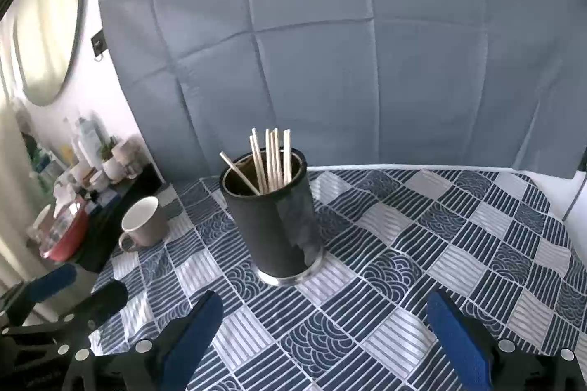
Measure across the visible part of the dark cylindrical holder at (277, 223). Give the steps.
Real size ≈ 9.5 cm
Opposite edges: (240, 231), (313, 210)
Size in pixels = √((313 − 240)² + (231 − 210)²) = 76 px
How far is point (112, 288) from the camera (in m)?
0.109
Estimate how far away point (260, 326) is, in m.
0.317
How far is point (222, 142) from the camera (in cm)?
52.3
